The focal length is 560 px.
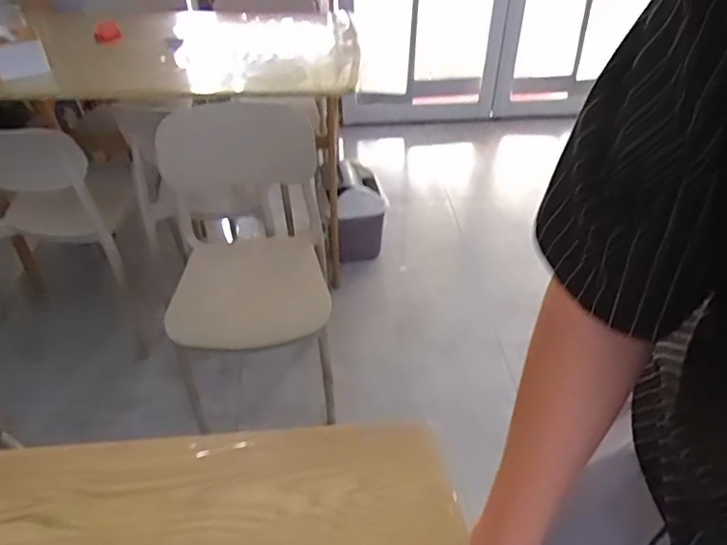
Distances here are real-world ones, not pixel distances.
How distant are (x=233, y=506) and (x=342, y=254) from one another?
132.1 cm

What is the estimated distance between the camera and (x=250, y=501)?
2.120 feet

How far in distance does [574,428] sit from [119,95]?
1379 mm

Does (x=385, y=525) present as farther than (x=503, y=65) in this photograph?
No

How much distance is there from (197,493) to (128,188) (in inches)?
40.24

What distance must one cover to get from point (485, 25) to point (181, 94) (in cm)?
160.5

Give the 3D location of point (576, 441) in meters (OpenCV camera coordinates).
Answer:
(0.167, 0.132, 0.432)

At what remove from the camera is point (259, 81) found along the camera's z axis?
145.4 centimetres

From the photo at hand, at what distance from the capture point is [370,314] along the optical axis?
5.844 feet

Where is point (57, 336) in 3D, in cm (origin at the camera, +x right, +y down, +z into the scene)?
(-93.1, 19.4, 176.1)

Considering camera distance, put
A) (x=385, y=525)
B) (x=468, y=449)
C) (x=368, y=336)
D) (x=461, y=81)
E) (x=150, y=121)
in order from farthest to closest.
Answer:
(x=461, y=81) > (x=368, y=336) > (x=468, y=449) > (x=150, y=121) > (x=385, y=525)

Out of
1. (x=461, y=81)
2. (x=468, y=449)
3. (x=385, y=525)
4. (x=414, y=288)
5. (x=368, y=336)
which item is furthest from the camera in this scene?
(x=461, y=81)

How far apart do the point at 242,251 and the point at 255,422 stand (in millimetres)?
501

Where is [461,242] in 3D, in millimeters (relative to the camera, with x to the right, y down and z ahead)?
(379, -116, 2156)

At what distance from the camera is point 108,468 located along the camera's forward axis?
66.8 centimetres

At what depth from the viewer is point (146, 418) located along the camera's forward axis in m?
1.48

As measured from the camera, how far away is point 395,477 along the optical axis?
66.1 centimetres

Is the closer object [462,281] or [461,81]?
[462,281]

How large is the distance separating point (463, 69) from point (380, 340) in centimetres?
152.9

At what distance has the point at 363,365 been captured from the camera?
5.339 feet

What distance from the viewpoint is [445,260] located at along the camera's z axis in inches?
81.22

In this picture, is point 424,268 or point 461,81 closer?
point 424,268

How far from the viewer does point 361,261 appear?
6.485 ft
